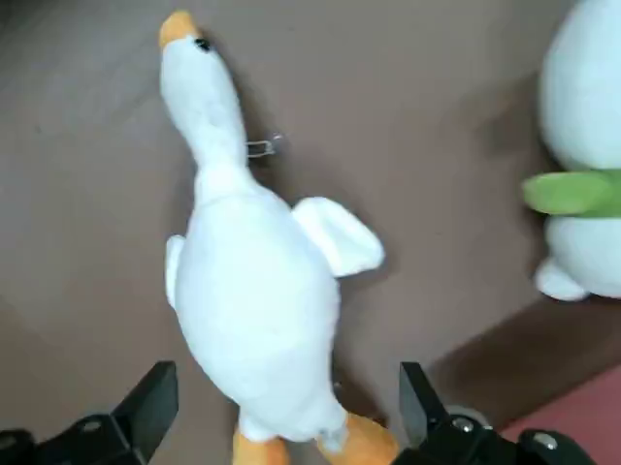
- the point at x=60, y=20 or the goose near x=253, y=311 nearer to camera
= goose near x=253, y=311
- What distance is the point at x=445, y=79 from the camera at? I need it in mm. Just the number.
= 284
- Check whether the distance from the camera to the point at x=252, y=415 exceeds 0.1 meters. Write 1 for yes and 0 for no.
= 1
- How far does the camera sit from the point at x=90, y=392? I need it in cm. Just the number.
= 31.1
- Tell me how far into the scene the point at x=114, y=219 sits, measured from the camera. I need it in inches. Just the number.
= 11.6
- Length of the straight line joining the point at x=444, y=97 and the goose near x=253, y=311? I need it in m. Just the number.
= 0.213
